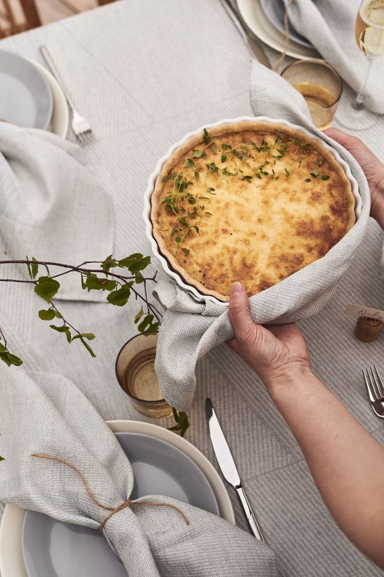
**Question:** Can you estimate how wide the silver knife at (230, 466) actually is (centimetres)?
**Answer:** 1.9 centimetres

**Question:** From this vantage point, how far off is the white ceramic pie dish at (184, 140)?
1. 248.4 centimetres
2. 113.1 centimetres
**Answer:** 2

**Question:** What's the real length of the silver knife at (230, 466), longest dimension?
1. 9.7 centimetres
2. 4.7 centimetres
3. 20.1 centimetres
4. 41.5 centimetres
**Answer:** 3

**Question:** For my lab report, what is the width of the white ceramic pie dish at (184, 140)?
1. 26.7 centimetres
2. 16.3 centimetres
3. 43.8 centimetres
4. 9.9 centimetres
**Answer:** 1

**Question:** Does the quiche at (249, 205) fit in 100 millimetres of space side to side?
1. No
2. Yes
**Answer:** 1

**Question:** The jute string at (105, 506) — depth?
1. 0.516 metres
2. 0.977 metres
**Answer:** 2

